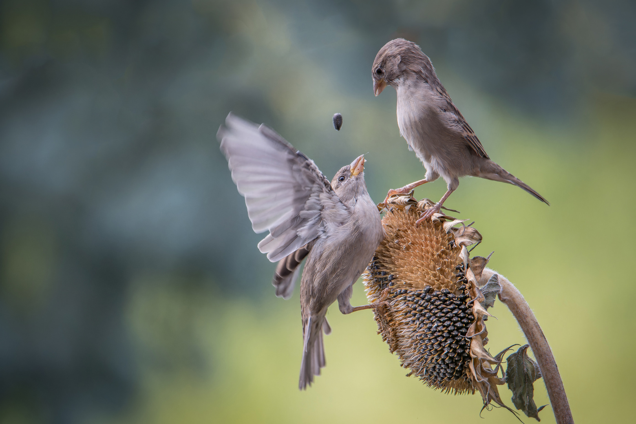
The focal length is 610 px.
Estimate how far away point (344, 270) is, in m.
0.405
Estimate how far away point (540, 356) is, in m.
0.363
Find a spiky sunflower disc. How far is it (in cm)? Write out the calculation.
Pixel: (431, 298)
Opposite edges: (399, 198), (461, 392)
Size in the image = √((461 - 399)² + (392 - 198)²) = 204 px
Real size ≈ 12.5 cm
Depth = focal length · real size / size in the image = 610 · 12.5 / 204 = 37.4 cm
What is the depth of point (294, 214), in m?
0.396
